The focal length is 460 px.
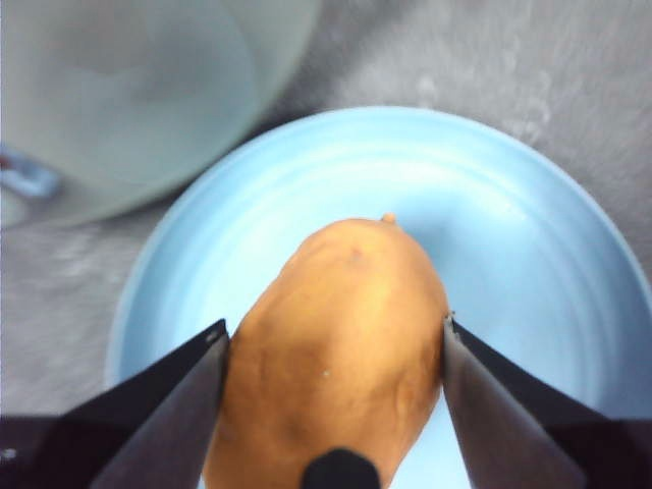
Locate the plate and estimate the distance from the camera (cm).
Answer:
(531,235), 19.1 cm

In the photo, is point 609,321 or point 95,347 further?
point 95,347

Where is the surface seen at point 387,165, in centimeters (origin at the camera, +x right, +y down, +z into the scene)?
(2.4, -3.5, 20.6)

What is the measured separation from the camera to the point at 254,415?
0.103m

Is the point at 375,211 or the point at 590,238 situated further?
the point at 375,211

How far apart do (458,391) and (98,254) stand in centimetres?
18.3

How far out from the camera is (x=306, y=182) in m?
0.208

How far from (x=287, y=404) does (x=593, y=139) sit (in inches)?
7.17

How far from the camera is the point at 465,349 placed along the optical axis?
11.1 centimetres

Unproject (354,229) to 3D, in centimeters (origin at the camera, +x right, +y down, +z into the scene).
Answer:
(0.5, -0.4, 12.5)

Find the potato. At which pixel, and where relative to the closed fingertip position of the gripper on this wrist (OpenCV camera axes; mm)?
(341,345), offset (2, -3, -32)

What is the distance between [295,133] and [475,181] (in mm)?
80

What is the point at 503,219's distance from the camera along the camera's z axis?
0.194 meters

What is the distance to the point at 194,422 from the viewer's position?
101 millimetres

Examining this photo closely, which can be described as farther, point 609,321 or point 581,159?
point 581,159

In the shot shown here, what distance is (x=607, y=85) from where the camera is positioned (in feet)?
0.688

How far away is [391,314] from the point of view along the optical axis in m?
0.109

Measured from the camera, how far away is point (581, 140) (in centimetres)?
20.5

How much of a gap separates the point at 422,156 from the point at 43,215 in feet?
0.501
